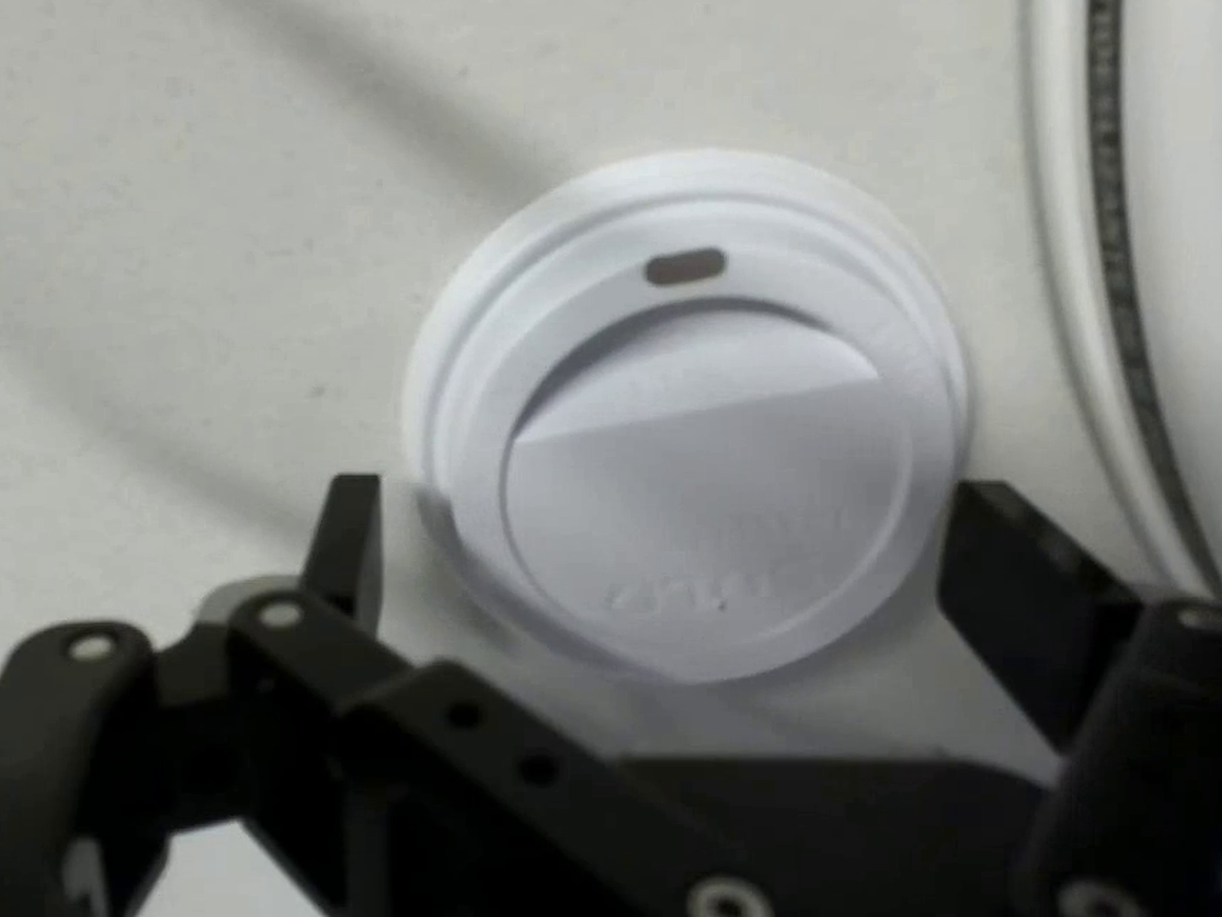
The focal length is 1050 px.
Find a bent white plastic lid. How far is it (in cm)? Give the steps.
Location: (687, 390)
Endpoints: (425, 519), (946, 319)
Apparent size = √((946 − 425)² + (519 − 319)²) = 558 px
Real size ≈ 8.6 cm
Distance from the camera = focal length × real size / apparent size = 1050 × 8.6 / 558 = 16.2 cm
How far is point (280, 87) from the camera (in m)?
0.145
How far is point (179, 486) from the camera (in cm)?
17.2
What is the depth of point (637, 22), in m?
0.141
